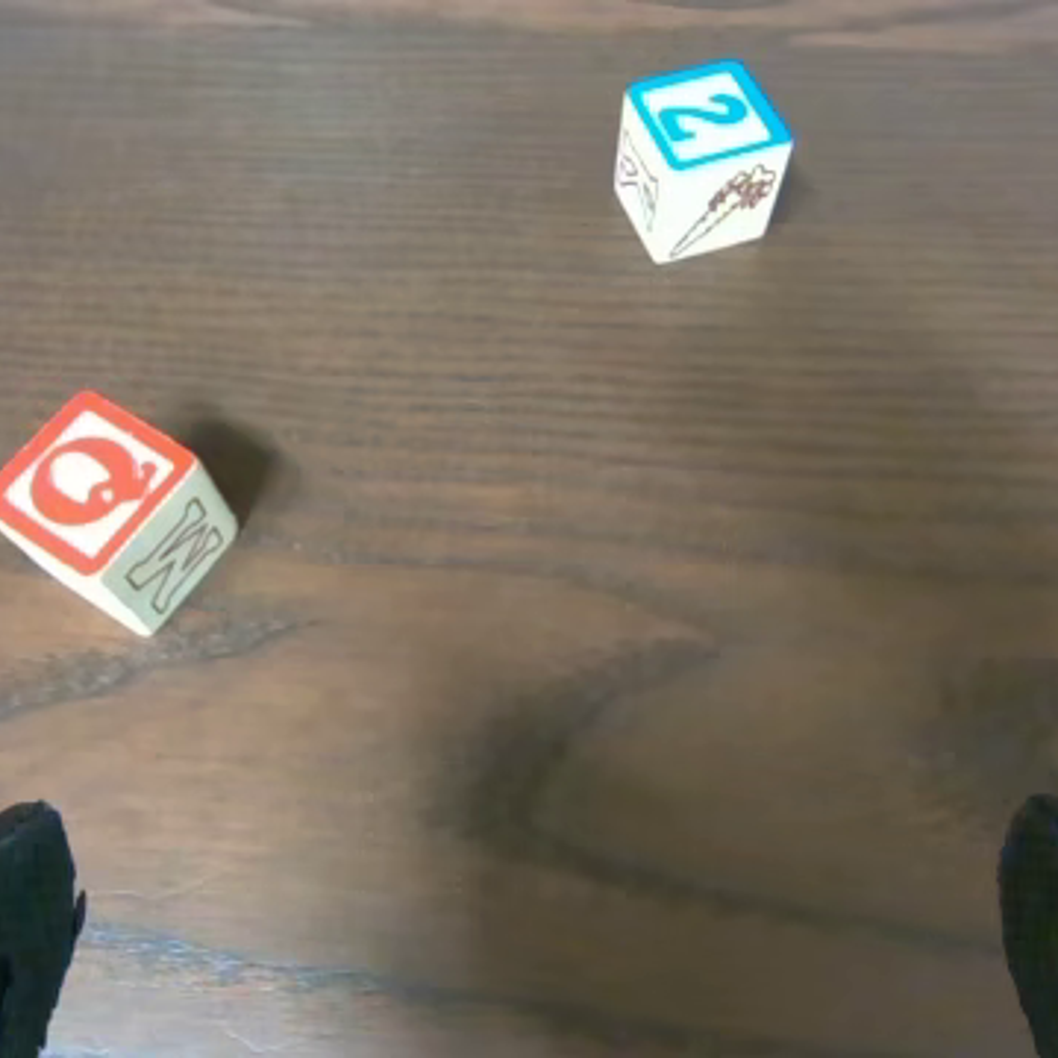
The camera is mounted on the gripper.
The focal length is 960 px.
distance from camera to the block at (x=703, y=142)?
About 0.208 m.
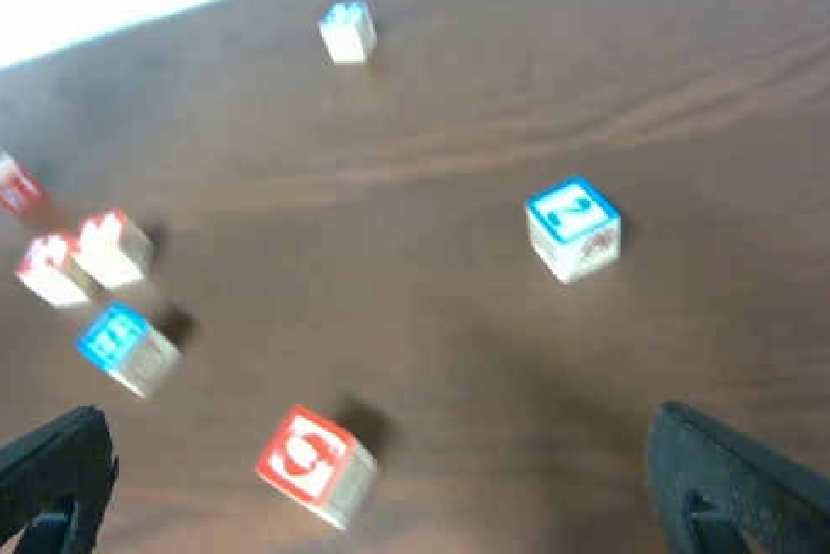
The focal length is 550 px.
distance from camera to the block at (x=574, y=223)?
About 0.238 m.
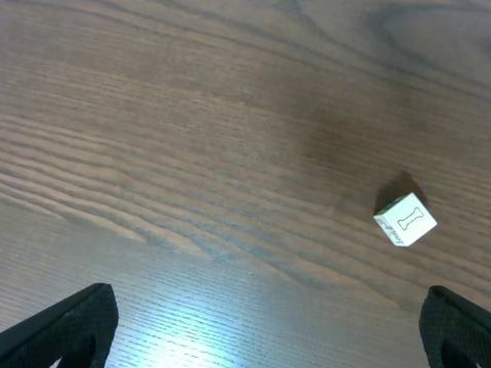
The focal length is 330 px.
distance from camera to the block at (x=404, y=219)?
About 0.253 m.
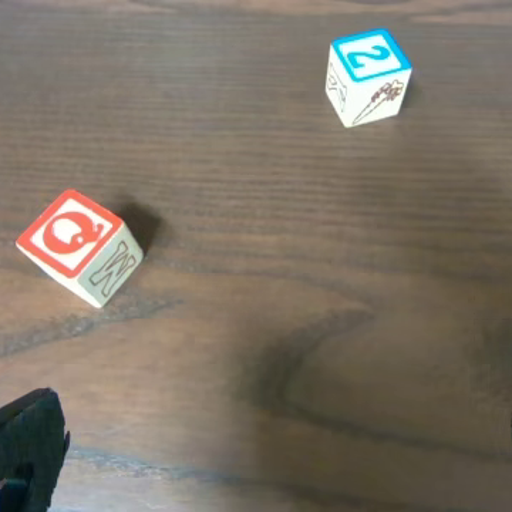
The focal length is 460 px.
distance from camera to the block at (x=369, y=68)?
About 0.208 m.
